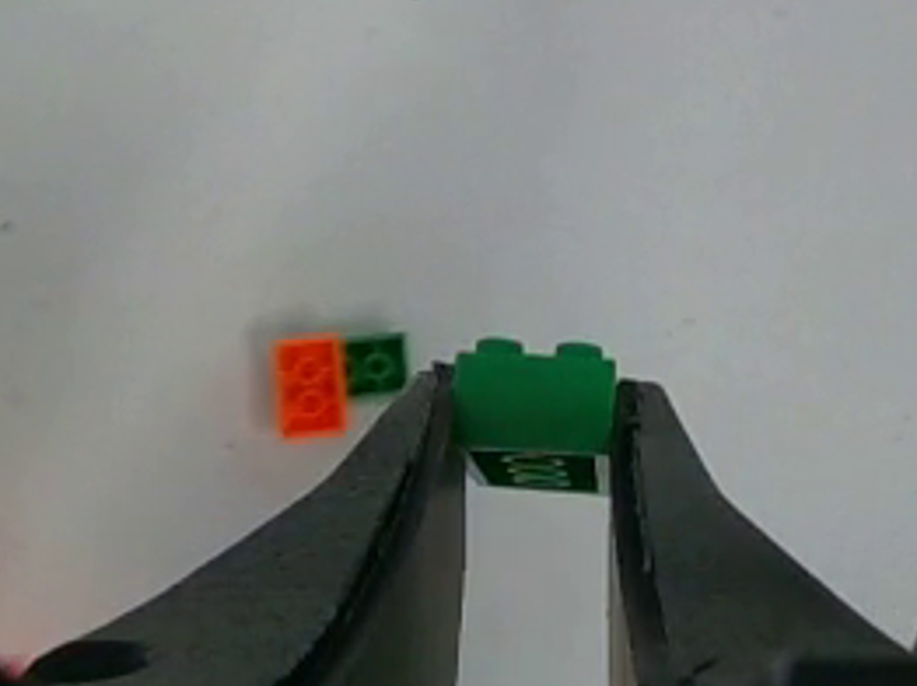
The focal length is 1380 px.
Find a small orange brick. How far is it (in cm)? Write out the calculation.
Pixel: (306, 365)
Endpoints: (308, 337), (314, 435)
Span in pixels = √((314 − 308)² + (435 − 337)²) = 98 px
True span ≈ 2.4 cm
Depth = focal length × true span / span in pixels = 1380 × 2.4 / 98 = 33.8 cm
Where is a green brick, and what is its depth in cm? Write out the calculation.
Pixel: (516, 400)
Endpoints: (456, 393), (613, 402)
Span in pixels = √((613 − 456)² + (402 − 393)²) = 157 px
True span ≈ 1.5 cm
Depth = focal length × true span / span in pixels = 1380 × 1.5 / 157 = 13.2 cm
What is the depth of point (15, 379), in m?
0.316
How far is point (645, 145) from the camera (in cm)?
41.2
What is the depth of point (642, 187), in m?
0.408
